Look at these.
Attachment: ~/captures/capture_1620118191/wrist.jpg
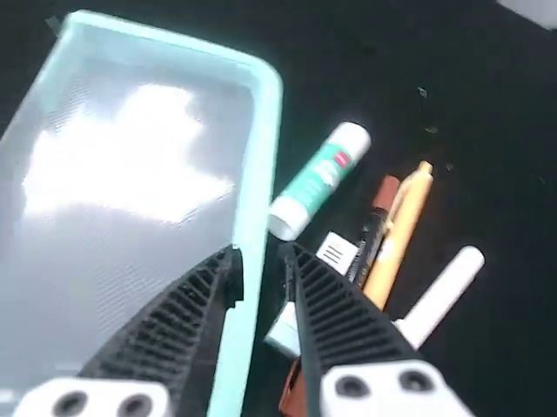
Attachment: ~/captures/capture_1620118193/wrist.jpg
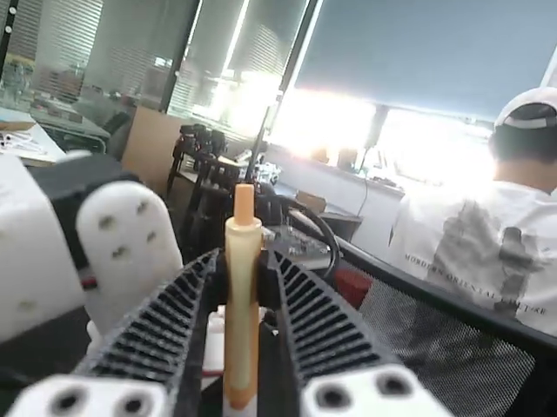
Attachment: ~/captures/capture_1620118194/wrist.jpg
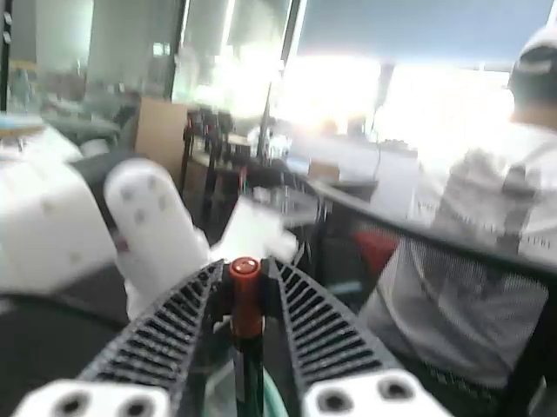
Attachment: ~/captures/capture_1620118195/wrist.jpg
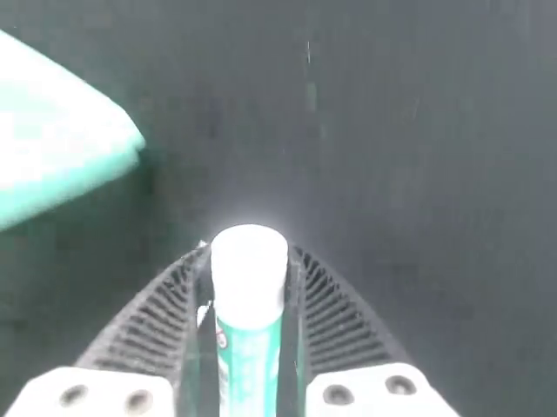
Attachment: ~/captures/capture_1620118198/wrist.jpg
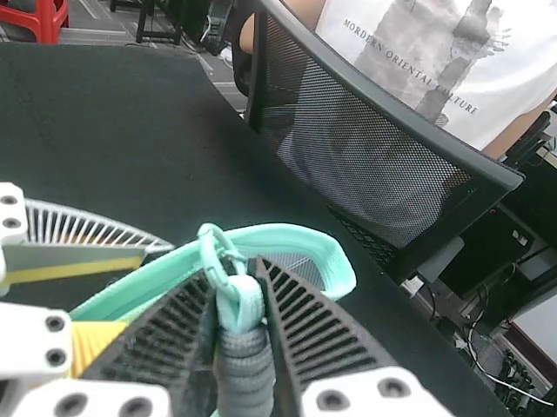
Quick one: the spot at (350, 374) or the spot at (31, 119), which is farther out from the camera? the spot at (31, 119)
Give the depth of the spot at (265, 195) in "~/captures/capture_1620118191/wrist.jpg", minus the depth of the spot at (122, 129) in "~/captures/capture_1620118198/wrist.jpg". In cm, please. -31.0 cm
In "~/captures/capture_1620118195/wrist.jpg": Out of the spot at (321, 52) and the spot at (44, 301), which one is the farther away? the spot at (321, 52)
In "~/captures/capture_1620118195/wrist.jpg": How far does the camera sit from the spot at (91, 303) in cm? 24.1 cm
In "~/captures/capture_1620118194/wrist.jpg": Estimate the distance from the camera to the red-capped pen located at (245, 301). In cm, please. 12.3 cm
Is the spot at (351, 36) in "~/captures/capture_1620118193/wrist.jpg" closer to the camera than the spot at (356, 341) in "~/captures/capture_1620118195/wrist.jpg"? no
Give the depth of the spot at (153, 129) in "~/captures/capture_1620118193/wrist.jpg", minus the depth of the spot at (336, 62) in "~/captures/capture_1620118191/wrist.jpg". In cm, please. 224.0 cm
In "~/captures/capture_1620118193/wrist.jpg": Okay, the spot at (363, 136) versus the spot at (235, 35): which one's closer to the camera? the spot at (363, 136)
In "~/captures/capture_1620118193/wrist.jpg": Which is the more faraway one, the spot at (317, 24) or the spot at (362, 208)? the spot at (317, 24)
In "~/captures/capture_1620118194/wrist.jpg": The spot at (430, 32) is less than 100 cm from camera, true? no
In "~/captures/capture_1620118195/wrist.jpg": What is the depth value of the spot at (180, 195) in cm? 25.8 cm
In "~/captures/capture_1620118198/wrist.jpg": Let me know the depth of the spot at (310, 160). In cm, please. 64.7 cm
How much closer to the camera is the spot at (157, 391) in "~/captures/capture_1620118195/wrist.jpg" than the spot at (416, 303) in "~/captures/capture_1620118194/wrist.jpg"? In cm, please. 56.6 cm
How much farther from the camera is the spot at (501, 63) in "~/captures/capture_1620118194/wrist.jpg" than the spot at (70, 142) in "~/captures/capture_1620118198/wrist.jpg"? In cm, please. 153.8 cm
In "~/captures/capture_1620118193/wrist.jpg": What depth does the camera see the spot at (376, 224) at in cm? 229.5 cm
